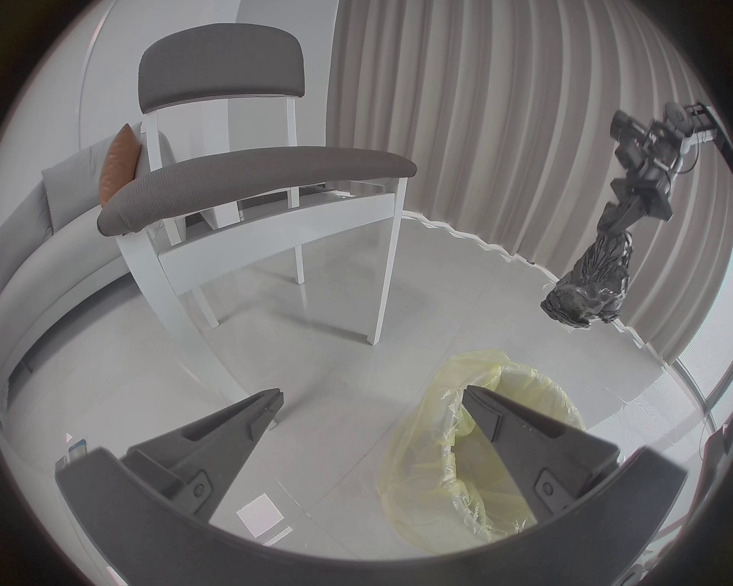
Measure the straight-line distance from point (380, 128) to point (436, 256). [mm] Answer in JSON.
Answer: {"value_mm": 1068}
Let me know the depth of point (327, 393). [mm] Answer in JSON.
Answer: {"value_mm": 407}
What is the Euclidean distance between point (347, 298) and point (244, 411)? [mm] Answer in JSON.
Answer: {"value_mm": 578}
Tell me the distance between the camera and point (244, 411). [mm] Answer in JSON.
Answer: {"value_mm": 64}
How far away does point (249, 407) sit from the point where this was shot? [mm] Answer in JSON.
Answer: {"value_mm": 68}
Is point (436, 256) or is point (272, 159) the farther one from the camera? Answer in JSON.
Answer: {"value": "point (436, 256)"}
